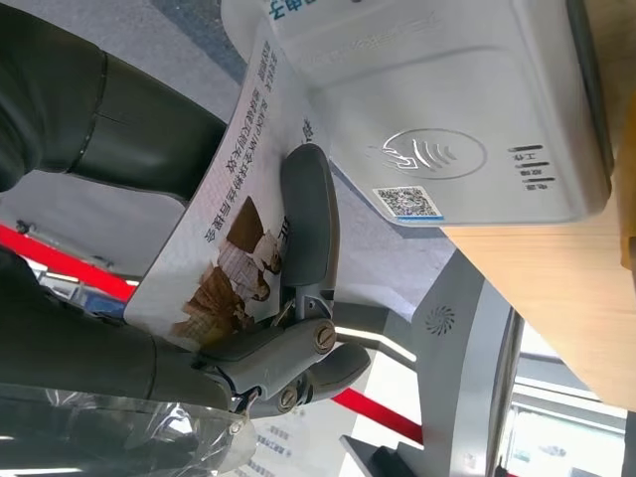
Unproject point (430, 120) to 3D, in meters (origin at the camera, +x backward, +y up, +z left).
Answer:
(-0.130, 0.035, -0.033)

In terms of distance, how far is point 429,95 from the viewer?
0.396 ft

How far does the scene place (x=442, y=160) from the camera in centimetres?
14.5

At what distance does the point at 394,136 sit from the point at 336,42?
38 mm

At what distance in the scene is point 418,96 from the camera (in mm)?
122

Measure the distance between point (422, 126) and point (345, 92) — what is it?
0.085 feet

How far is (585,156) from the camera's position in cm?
13.1

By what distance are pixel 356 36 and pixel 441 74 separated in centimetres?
2.4

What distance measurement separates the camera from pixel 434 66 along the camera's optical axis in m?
0.112

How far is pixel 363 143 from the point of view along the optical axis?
0.150 m

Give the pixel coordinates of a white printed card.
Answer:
(222, 249)

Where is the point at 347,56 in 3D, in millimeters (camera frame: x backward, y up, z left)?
(-118, 50, -8)

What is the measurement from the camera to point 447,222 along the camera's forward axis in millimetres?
183

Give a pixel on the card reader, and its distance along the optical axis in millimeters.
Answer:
(440, 110), 125 millimeters

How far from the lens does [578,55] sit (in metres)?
0.111
